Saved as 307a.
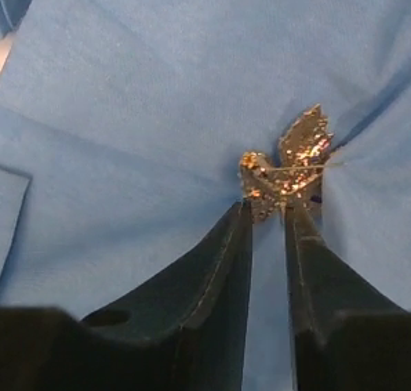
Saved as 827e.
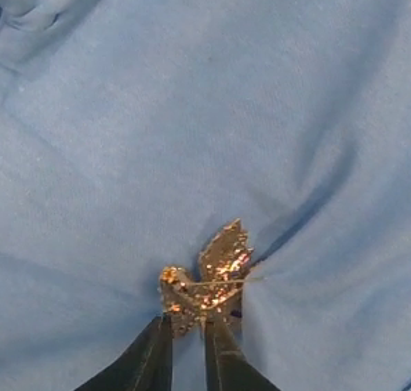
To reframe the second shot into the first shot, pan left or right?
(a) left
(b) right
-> (a) left
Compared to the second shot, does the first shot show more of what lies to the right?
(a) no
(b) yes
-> (a) no
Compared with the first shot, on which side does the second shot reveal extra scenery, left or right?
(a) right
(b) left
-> (a) right
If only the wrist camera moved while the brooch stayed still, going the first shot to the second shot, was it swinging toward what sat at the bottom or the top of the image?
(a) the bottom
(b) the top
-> (b) the top
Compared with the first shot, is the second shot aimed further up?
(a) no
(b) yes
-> (b) yes
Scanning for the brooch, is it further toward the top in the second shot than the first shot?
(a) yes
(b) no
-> (b) no
